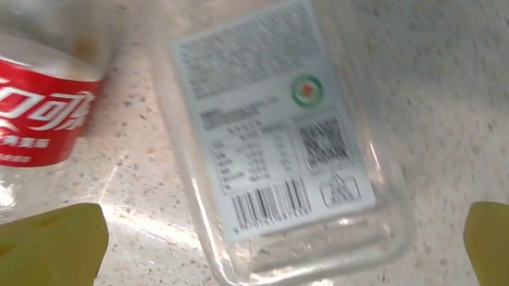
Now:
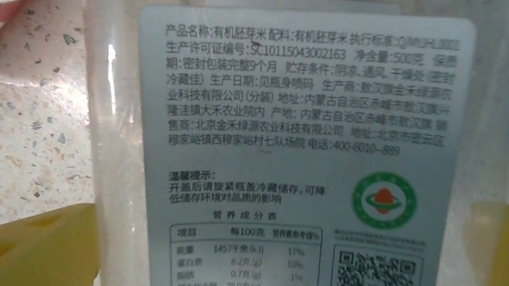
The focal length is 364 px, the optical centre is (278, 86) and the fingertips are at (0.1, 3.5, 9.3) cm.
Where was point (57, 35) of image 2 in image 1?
[120, 104]
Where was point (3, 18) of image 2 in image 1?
[93, 93]
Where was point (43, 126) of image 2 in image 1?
[123, 162]
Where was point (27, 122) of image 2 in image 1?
[114, 163]
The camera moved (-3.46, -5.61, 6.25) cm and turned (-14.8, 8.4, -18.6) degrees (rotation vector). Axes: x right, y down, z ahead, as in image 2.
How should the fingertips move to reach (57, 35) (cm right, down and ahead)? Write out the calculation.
Same point in image 1: (120, 104)
Lens distortion: small
Without the rotation = (120, 104) rotated by (14.8, -8.4, 18.6) degrees = (63, -60)
Shift in y = -60 − 35 = -95 px
Pixels from centre = -60 − 86 = -146 px
Depth = (focal length × move down − pixels from centre × move ahead) / shift = (364 × (-5.61) − (-146) × 6.25) / (-95) = (-2042.04 − (-912.5)) / (-95) = -1129.54 / (-95) = 11.9 cm
Right of the camera = (x − centre x) × depth / focal length = (57 − 278) × 11.9 / 364 = -7.2 cm
Down from the camera = (y − centre y) × depth / focal length = (35 − 86) × 11.9 / 364 = -1.7 cm
From the fingertips = (right, down, depth) − fingertips = (-7.2, -1.7, 11.9) − (0.1, 3.5, 9.3) = (-7.3, -5.2, 2.6) cm
Would closing now pinch that exact spot? no
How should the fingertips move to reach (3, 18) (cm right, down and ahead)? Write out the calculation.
Same point in image 1: (93, 93)
Lens distortion: small
Without the rotation = (93, 93) rotated by (14.8, -8.4, 18.6) degrees = (33, -84)
Shift in y = -84 − 18 = -102 px
Pixels from centre = -84 − 86 = -170 px
Depth = (focal length × move down − pixels from centre × move ahead) / shift = (364 × (-5.61) − (-170) × 6.25) / (-102) = (-2042.04 − (-1062.5)) / (-102) = -979.54 / (-102) = 9.6 cm
Right of the camera = (x − centre x) × depth / focal length = (3 − 278) × 9.6 / 364 = -7.3 cm
Down from the camera = (y − centre y) × depth / focal length = (18 − 86) × 9.6 / 364 = -1.8 cm
From the fingertips = (right, down, depth) − fingertips = (-7.3, -1.8, 9.6) − (0.1, 3.5, 9.3) = (-7.4, -5.3, 0.3) cm
Would closing now pinch that exact spot? no
